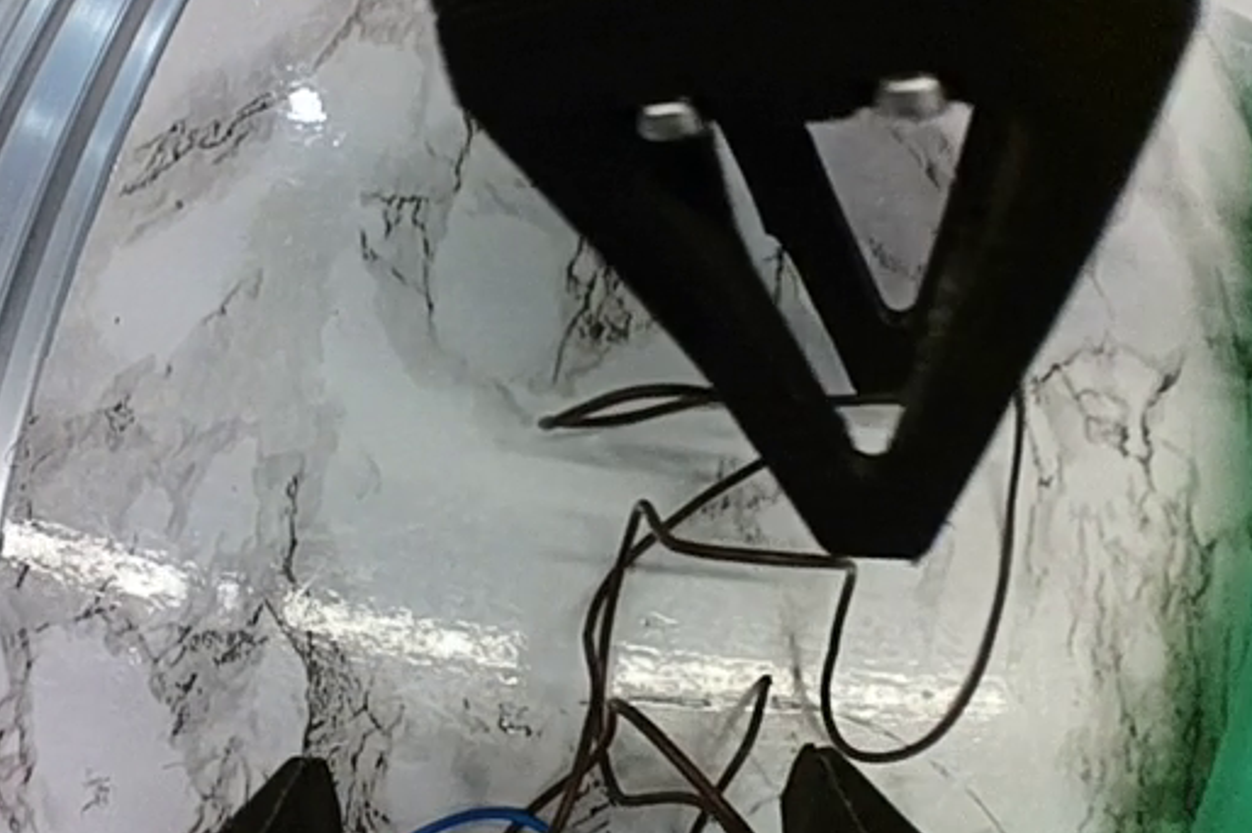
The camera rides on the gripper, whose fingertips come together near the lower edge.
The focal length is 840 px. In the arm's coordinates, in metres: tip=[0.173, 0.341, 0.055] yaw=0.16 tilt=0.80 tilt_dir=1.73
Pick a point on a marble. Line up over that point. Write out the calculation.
Marble: at (298, 529)
Spot straight below the gripper: (563, 762)
Gap right in the image ≈ -0.048 m
Gap up in the image ≈ 0.040 m
Image right, in the arm's axes = (cos(yaw), sin(yaw)) = (cos(0.16), sin(0.16)) = (0.987, 0.159)
Image up, in the arm's axes = (-sin(yaw), cos(yaw)) = (-0.159, 0.987)
Move = gap right × image right + gap up × image up = -0.048 × (0.987, 0.159) + 0.040 × (-0.159, 0.987) = (-0.054, 0.032) m
Target = tip + move = (0.173, 0.341) + (-0.054, 0.032) = (0.119, 0.373) m
Distance to move = √((-0.054)² + 0.032²) = 0.063 m
Lined up already (within 0.02 m)? 0.063 ≥ 0.02, so no
